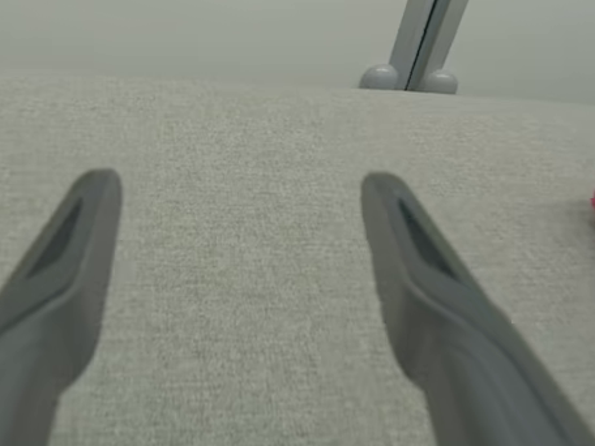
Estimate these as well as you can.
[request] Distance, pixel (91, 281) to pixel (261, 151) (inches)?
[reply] About 8.6 inches apart.
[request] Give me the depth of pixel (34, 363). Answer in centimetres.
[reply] Somewhere near 7.1 centimetres.
